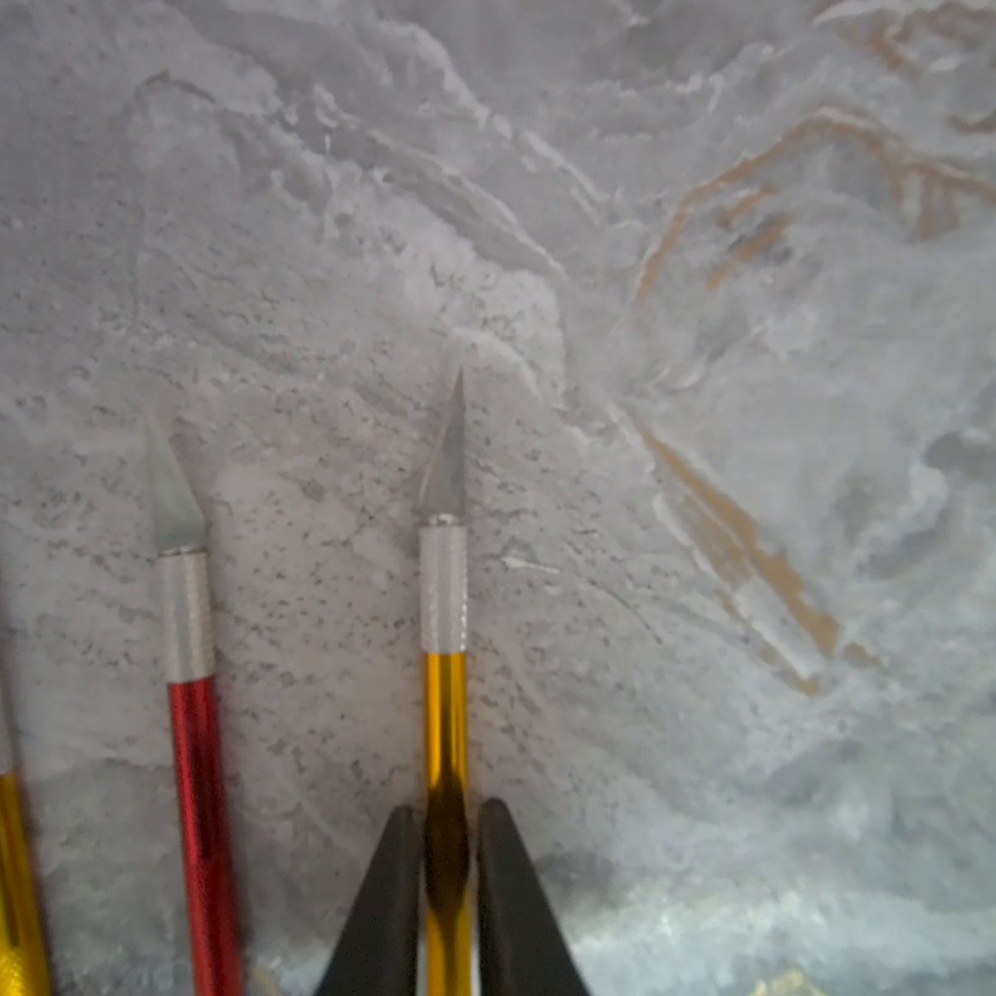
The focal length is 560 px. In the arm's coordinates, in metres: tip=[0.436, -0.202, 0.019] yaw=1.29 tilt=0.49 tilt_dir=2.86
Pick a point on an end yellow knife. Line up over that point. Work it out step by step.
End yellow knife: at (446, 707)
Where the gripper would land: (449, 825)
Error right in the picture ≈ 0.000 m
Error up in the picture ≈ 0.019 m
Picture right, in the arm's axes = (cos(yaw), sin(yaw)) = (cos(1.29), sin(1.29)) = (0.277, 0.961)
Picture up, in the arm's axes = (-sin(yaw), cos(yaw)) = (-0.961, 0.277)
Move = error right · picture right + error up · picture up = 0.000 · (0.277, 0.961) + 0.019 · (-0.961, 0.277) = (-0.018, 0.005) m
New position = tip + move = (0.436, -0.202) + (-0.018, 0.005) = (0.418, -0.197) m
Length of the move = √((-0.018)² + 0.005²) = 0.019 m
Lined up before the move (within 0.02 m)? 0.019 < 0.02, so yes
